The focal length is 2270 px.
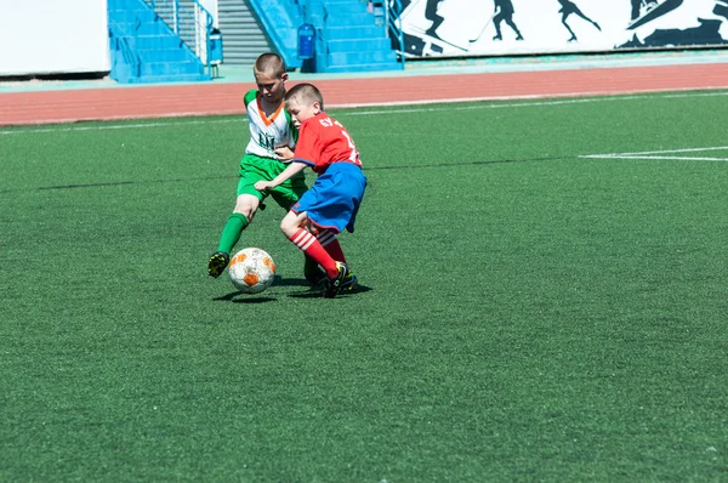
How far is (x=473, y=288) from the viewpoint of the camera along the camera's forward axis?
475 inches

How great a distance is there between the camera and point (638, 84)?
40592 mm

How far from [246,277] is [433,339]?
74.1 inches

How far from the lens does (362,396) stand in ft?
28.0

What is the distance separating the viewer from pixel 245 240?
15.2m

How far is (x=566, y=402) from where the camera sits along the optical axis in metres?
8.35

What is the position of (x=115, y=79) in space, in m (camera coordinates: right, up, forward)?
(-5.20, 3.40, 47.59)

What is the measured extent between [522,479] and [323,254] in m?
5.05

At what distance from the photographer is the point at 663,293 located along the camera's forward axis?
1173cm

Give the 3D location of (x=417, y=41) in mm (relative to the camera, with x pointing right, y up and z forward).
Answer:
(1284, 4748, 53988)

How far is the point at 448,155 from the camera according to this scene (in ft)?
76.6

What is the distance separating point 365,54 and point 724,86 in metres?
15.7

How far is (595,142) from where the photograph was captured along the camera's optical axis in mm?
24845

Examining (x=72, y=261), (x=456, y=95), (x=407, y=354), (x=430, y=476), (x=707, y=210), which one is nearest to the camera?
(x=430, y=476)

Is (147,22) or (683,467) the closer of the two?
(683,467)

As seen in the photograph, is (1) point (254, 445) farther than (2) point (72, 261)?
No

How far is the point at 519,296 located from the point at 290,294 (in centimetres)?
130

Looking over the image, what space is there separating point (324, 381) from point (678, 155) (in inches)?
541

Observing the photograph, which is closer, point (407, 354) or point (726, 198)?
point (407, 354)

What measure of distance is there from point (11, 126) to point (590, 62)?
25.9 meters

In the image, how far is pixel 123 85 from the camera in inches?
1784

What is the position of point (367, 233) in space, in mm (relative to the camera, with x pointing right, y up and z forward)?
(21, 54, 15506)

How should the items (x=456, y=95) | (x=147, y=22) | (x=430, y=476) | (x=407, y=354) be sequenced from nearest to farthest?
(x=430, y=476)
(x=407, y=354)
(x=456, y=95)
(x=147, y=22)
